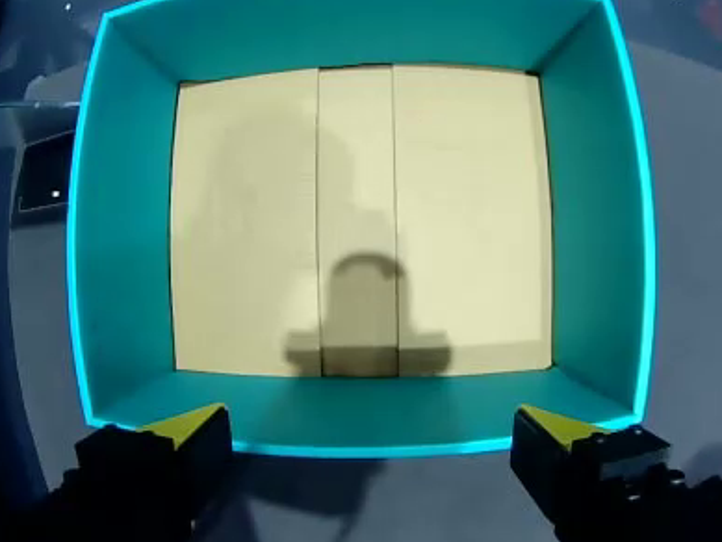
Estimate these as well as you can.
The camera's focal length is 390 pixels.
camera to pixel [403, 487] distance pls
0.34 m
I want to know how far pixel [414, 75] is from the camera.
0.33 m
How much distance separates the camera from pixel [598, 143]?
0.24 m
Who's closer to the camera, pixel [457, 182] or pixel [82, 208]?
Pixel [82, 208]
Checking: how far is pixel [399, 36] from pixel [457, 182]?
0.14 m
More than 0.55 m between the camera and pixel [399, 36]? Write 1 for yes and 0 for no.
0
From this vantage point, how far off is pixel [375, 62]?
0.32 m
